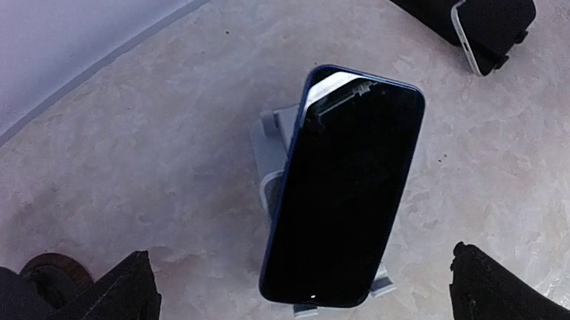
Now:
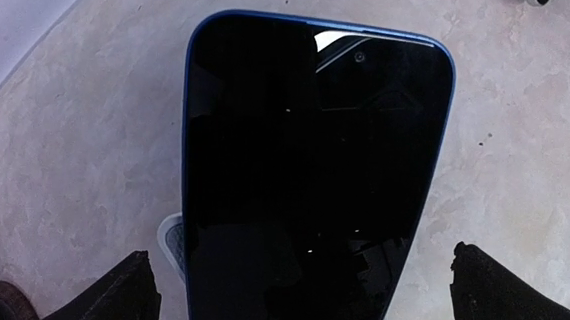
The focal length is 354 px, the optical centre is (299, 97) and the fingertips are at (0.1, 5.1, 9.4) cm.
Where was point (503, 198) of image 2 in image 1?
[454, 194]
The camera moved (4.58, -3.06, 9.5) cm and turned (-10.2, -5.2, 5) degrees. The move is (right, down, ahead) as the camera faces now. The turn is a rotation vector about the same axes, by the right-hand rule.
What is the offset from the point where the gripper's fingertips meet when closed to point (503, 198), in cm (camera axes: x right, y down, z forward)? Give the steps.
Match in image 1: (454, 194)
Lens distortion: significant, but it mostly cancels in the depth
With the camera's turn undone = (454, 194) rotated by (10.2, 5.2, -5) degrees = (494, 116)
Disparity in y = 116 - 198 = -82 px
Pixels from centre = 116 - 97 = 19 px
Depth = (focal length × move down - pixels from centre × move ahead) / disparity = (354 × (-3.06) - 19 × 9.5) / (-82) = (-1083.24 - 180.5) / (-82) = -1263.74 / (-82) = 15.4 cm
Right of the camera ≈ 10.4 cm
Down from the camera ≈ 5.1 cm
Offset = (right, down, depth) - fingertips = (10.4, 5.1, 15.4) - (0.1, 5.1, 9.4) = (10.3, 0.0, 6.0) cm
Between the fingers? no
